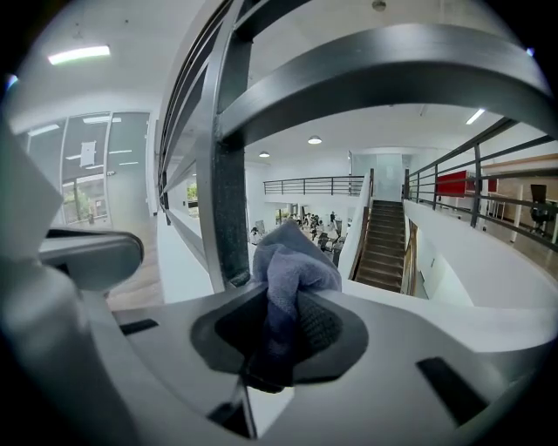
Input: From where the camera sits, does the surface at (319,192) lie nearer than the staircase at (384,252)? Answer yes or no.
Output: No.
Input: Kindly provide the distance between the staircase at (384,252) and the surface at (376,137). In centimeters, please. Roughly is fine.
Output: roughly 464 centimeters
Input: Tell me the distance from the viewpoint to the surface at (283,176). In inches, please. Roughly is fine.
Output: Maybe 313 inches.
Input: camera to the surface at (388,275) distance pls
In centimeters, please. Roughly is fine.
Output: 277 centimeters or so.
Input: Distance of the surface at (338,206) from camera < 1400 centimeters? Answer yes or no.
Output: Yes.
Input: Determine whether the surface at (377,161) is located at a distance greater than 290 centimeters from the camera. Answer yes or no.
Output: Yes.
